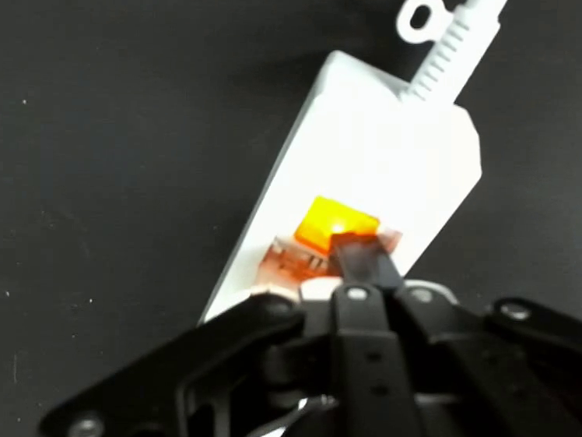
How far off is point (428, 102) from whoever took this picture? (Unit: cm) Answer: 15.0
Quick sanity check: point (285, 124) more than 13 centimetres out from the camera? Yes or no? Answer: Yes.
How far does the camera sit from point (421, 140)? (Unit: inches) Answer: 6.1
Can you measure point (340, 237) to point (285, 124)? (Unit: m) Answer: 0.054
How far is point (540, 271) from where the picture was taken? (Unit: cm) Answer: 21.5
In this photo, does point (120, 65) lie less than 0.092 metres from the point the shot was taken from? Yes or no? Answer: No.
